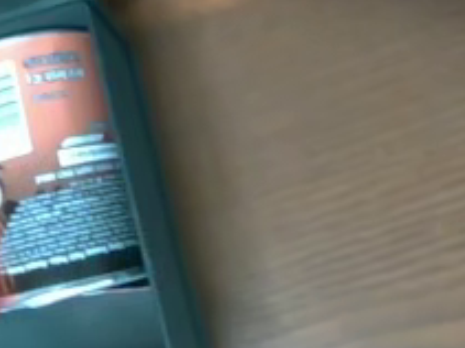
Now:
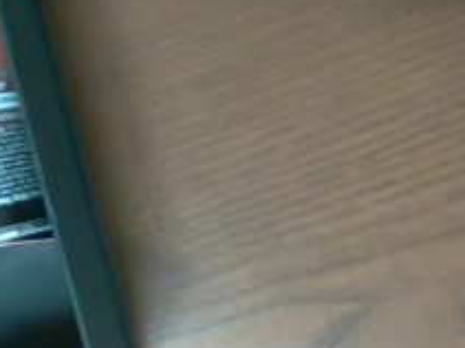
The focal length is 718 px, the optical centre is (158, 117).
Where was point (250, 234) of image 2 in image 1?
[336, 287]
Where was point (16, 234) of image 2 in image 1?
[111, 282]
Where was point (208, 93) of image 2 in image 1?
[295, 145]
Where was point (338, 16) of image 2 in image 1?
[427, 70]
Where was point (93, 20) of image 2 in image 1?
[183, 71]
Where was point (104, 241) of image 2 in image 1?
[191, 288]
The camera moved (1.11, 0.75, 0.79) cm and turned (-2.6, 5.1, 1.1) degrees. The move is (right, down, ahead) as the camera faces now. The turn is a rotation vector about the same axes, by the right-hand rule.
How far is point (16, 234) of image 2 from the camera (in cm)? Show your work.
Same point in image 1: (111, 282)
Lens distortion: small
With the camera's turn undone = (111, 282) rotated by (2.6, -5.1, -1.1) degrees = (50, 251)
Parallax in x = 50 - 16 = 34 px
Pixels from centre = 50 - 158 = -108 px
Depth = (focal length * move right - pixels from centre * move ahead) / parallax = (718 * 1.11 - (-108) * 0.79) / 34 = (796.98 - (-85.32)) / 34 = 882.3 / 34 = 25.9 cm
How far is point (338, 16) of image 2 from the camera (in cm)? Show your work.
Same point in image 1: (427, 70)
Lens distortion: small
With the camera's turn undone = (427, 70) rotated by (2.6, -5.1, -1.1) degrees = (356, 35)
Parallax in y = 35 - 16 = 19 px
Pixels from centre = 35 - 117 = -82 px
Depth = (focal length * move down - pixels from centre * move ahead) / parallax = (718 * 0.75 - (-82) * 0.79) / 19 = (538.5 - (-64.78)) / 19 = 603.28 / 19 = 31.8 cm
